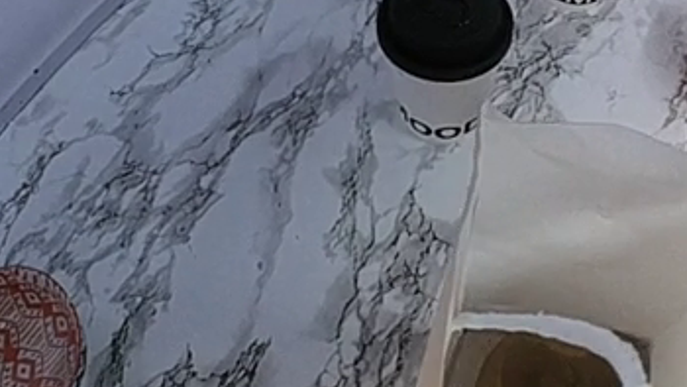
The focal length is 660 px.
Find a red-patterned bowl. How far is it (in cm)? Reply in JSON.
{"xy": [8, 344], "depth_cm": 41.5}
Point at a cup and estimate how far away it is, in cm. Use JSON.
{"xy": [446, 24], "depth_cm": 41.0}
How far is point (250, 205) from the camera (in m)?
0.484
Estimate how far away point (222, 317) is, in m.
0.437
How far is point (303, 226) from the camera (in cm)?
47.1
